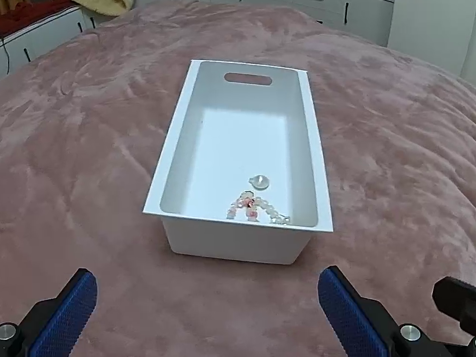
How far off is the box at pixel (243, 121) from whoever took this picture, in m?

About 0.501 m.

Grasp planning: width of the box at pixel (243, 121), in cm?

Somewhere near 18.3 cm.

